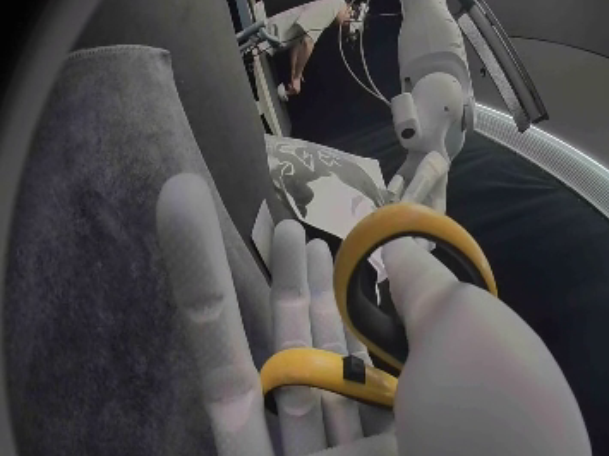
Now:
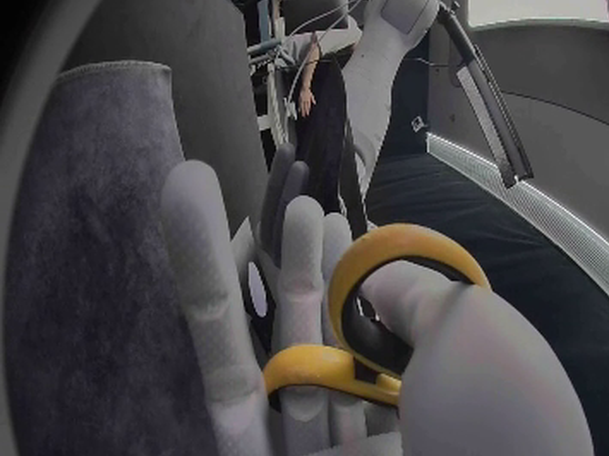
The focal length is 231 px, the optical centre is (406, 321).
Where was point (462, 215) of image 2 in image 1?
[471, 166]
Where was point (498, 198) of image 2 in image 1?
[506, 145]
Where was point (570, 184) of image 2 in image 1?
[580, 124]
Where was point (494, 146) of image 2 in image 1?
[505, 91]
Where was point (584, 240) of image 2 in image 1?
[598, 181]
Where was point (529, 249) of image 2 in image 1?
[543, 194]
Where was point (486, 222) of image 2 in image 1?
[496, 170]
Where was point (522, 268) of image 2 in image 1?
[538, 214]
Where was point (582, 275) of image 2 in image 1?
[599, 216]
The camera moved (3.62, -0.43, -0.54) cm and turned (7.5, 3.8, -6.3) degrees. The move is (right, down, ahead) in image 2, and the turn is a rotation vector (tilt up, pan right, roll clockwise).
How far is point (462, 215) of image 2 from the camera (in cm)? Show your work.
Same point in image 1: (471, 166)
Lens distortion: too large to triangulate
Depth ≈ 174.0 cm
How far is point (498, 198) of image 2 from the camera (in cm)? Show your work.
Same point in image 1: (506, 145)
Lens distortion: too large to triangulate
Depth ≈ 188.3 cm
